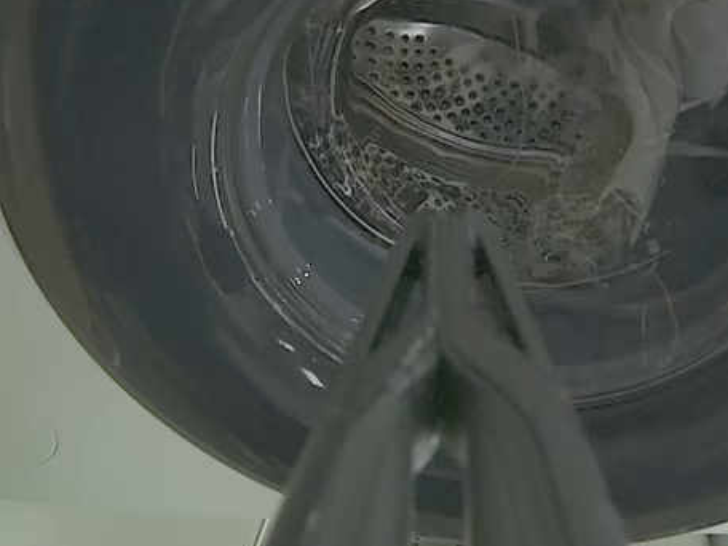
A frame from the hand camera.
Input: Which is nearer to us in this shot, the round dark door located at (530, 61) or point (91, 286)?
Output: round dark door located at (530, 61)
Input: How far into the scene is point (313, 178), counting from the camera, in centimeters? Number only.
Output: 44
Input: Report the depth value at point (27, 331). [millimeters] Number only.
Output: 575
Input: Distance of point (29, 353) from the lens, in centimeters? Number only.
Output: 59
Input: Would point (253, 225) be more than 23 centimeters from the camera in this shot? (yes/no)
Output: Yes
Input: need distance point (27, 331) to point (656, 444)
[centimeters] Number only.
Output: 43
